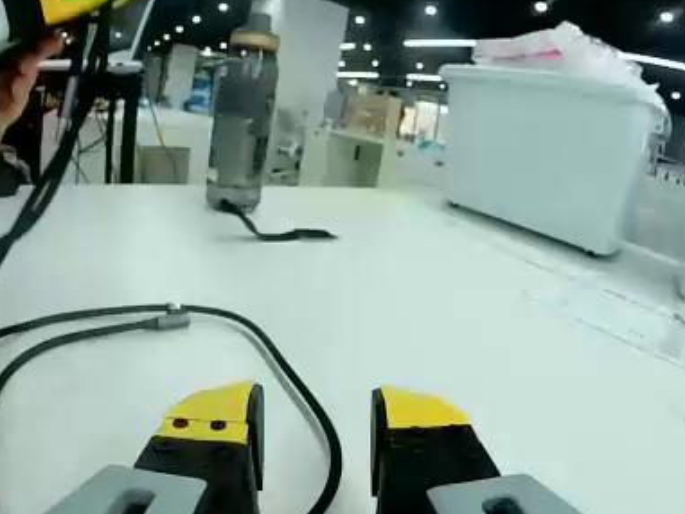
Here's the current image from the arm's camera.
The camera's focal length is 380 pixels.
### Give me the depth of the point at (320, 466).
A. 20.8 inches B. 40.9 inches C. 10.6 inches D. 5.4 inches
D. 5.4 inches

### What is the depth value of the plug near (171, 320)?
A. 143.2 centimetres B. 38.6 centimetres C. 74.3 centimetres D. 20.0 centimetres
D. 20.0 centimetres

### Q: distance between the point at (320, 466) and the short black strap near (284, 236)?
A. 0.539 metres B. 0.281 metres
B. 0.281 metres

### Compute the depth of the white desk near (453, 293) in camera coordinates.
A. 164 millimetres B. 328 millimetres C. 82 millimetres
B. 328 millimetres

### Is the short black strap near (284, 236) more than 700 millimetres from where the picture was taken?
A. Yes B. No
B. No

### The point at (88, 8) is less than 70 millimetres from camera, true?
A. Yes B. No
B. No

